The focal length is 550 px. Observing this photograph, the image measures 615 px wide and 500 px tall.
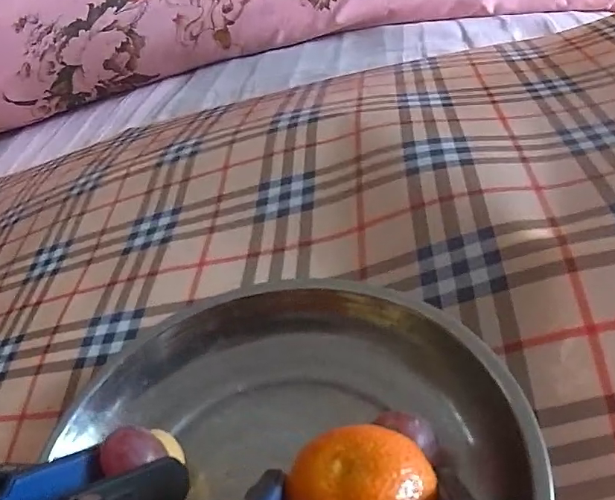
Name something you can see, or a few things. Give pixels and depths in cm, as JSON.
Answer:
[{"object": "orange mandarin", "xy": [361, 493], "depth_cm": 11.3}]

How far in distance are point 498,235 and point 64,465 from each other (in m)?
0.214

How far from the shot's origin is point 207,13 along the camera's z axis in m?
0.680

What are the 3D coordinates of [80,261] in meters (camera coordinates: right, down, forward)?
(-0.167, 0.003, 0.387)

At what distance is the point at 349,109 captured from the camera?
0.413 metres

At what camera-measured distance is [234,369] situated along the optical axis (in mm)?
252

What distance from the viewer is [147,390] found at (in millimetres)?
248

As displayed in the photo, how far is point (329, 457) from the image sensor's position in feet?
0.401

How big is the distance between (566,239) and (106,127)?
0.580 m

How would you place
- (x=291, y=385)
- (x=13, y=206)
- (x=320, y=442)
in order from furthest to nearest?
(x=13, y=206)
(x=291, y=385)
(x=320, y=442)

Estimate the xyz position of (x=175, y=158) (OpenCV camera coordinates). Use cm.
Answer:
(-10.7, -7.6, 44.1)

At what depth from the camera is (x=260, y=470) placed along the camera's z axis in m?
0.217

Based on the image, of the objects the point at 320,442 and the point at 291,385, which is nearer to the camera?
the point at 320,442

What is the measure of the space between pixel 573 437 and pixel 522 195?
0.448 ft

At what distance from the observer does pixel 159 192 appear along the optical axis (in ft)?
1.360

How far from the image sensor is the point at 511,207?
26.9 centimetres

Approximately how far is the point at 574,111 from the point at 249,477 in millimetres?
309

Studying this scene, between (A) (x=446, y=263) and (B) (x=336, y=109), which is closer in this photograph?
(A) (x=446, y=263)
